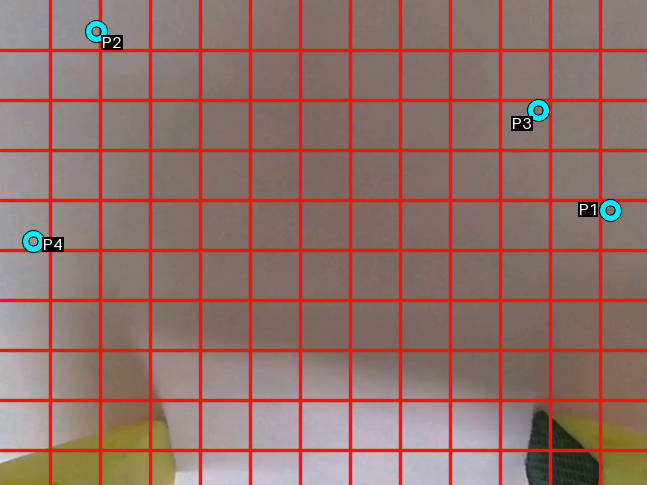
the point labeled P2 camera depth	2.6 in
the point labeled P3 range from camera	2.7 in
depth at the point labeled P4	3.1 in
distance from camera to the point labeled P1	2.9 in
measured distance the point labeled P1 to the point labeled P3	0.8 in
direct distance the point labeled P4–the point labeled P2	1.3 in
